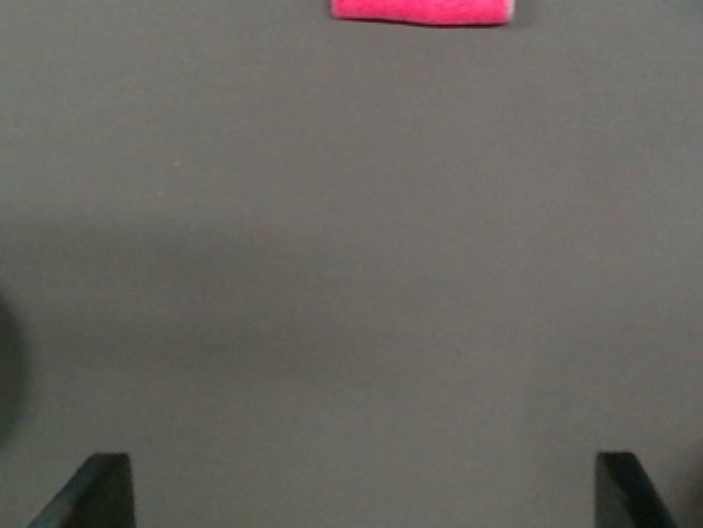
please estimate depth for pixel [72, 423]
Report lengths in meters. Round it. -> 0.64
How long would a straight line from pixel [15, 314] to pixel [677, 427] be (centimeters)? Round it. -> 51
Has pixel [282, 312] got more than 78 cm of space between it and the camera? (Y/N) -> N.
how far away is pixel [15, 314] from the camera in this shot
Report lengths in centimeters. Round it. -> 62
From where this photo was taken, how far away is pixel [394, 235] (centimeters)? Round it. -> 57
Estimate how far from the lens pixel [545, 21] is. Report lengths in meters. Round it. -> 0.51
